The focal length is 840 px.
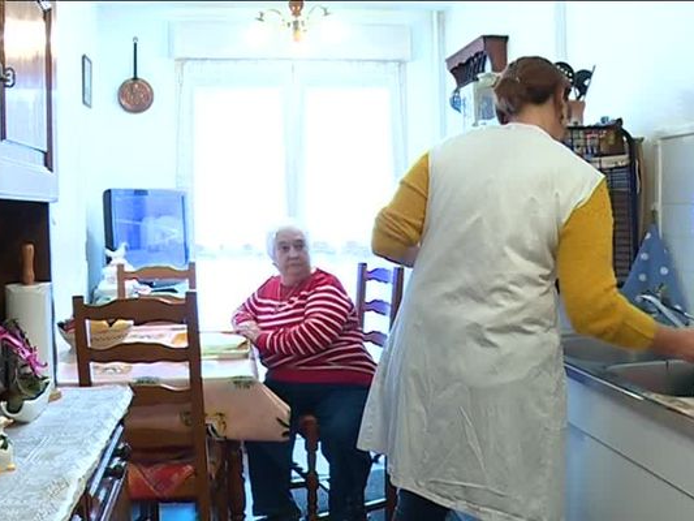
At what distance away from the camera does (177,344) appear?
9.82 ft

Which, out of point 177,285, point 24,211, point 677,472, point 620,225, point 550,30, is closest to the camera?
point 677,472

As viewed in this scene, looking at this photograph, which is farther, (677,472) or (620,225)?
(620,225)

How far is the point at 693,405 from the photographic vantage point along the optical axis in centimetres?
170

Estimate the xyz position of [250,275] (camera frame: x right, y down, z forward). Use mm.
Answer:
(-581, 90, 5067)

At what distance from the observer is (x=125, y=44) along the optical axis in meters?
4.93

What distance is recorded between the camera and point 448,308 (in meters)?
1.83

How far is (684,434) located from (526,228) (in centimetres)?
50

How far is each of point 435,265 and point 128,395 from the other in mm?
754

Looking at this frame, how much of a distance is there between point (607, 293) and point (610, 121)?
1.17 metres

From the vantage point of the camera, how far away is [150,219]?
4623 millimetres

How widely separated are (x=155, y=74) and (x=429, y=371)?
3.61 meters

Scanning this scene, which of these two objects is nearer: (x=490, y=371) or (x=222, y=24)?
(x=490, y=371)

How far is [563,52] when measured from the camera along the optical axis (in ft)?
11.3

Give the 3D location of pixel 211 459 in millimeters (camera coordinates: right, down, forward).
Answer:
(-417, 612, 2588)

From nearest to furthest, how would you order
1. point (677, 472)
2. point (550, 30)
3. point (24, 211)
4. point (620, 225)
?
point (677, 472)
point (24, 211)
point (620, 225)
point (550, 30)

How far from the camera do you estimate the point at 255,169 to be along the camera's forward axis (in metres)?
5.06

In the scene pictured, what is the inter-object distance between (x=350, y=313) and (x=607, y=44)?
1.34 m

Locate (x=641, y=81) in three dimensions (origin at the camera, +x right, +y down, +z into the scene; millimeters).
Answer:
(961, -585, 2761)

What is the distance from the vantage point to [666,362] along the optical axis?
2.21m

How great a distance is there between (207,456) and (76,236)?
1792 millimetres

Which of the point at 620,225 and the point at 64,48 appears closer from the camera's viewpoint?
the point at 620,225

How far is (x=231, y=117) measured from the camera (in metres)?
5.03
